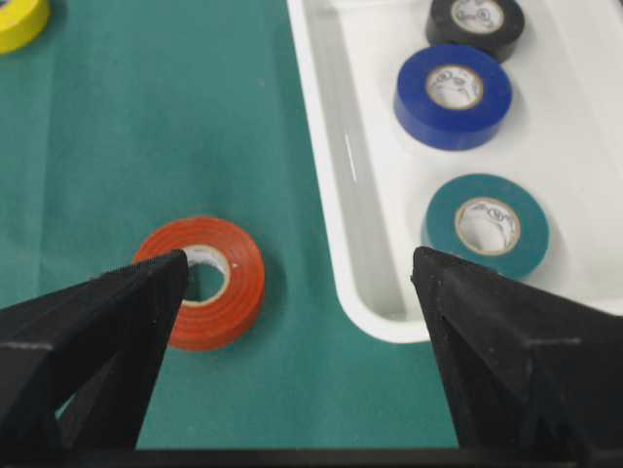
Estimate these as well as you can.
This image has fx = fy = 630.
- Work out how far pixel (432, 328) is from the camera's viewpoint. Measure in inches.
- 5.5 inches.
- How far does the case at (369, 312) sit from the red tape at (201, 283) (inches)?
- 4.0 inches.
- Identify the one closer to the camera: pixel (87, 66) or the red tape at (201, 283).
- The red tape at (201, 283).
